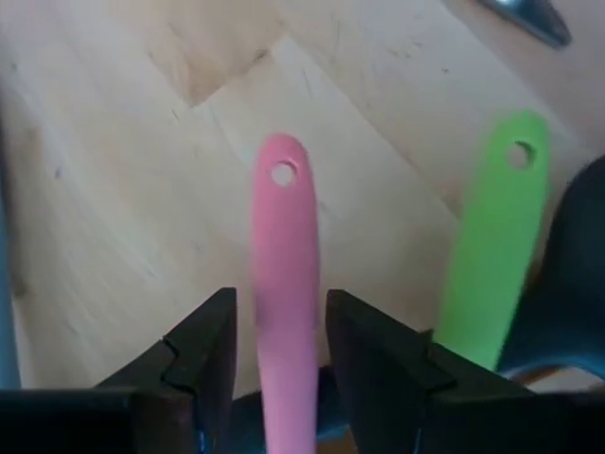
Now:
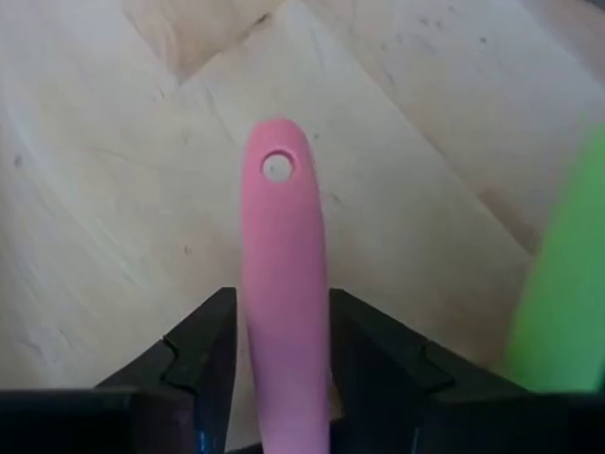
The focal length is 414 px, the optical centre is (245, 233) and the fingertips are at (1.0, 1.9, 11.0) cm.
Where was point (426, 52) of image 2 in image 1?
[396, 79]
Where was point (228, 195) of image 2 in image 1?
[231, 200]
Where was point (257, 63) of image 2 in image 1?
[257, 90]
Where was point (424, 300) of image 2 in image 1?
[395, 288]
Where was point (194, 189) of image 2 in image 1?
[202, 195]
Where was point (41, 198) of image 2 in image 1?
[77, 204]
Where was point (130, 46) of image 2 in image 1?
[150, 78]
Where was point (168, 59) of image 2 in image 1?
[181, 88]
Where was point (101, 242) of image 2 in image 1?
[126, 242]
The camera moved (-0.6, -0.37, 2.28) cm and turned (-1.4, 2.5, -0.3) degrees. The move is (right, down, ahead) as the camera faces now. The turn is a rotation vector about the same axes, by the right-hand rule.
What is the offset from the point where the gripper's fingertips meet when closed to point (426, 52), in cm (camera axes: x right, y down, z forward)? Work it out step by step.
Same point in image 1: (396, 79)
Lens distortion: small
Without the rotation = (396, 79) rotated by (1.4, -2.5, 0.3) degrees = (378, 71)
Shift in x = 378 - 426 = -48 px
Pixels from centre = 378 - 245 = 133 px
Depth = (focal length × move right - pixels from centre × move ahead) / shift = (414 × (-0.6) - 133 × 2.28) / (-48) = (-248.4 - 303.24) / (-48) = -551.64 / (-48) = 11.5 cm
Right of the camera = (x - centre x) × depth / focal length = (426 - 245) × 11.5 / 414 = 5.0 cm
Down from the camera = (y - centre y) × depth / focal length = (52 - 233) × 11.5 / 414 = -5.0 cm
From the fingertips = (right, down, depth) - fingertips = (5.0, -5.0, 11.5) - (1.0, 1.9, 11.0) = (4.0, -6.9, 0.5) cm
Would the fingertips close on that exact spot? no
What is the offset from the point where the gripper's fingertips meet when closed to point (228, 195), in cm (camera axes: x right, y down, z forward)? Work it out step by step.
Same point in image 1: (231, 200)
Lens distortion: small
Without the rotation = (231, 200) rotated by (1.4, -2.5, 0.3) degrees = (213, 190)
Shift in x = 213 - 228 = -15 px
Pixels from centre = 213 - 245 = -32 px
Depth = (focal length × move right - pixels from centre × move ahead) / shift = (414 × (-0.6) - (-32) × 2.28) / (-15) = (-248.4 - (-72.96)) / (-15) = -175.44 / (-15) = 11.7 cm
Right of the camera = (x - centre x) × depth / focal length = (228 - 245) × 11.7 / 414 = -0.5 cm
Down from the camera = (y - centre y) × depth / focal length = (195 - 233) × 11.7 / 414 = -1.1 cm
From the fingertips = (right, down, depth) - fingertips = (-0.5, -1.1, 11.7) - (1.0, 1.9, 11.0) = (-1.5, -3.0, 0.7) cm
Would the fingertips close on that exact spot? no
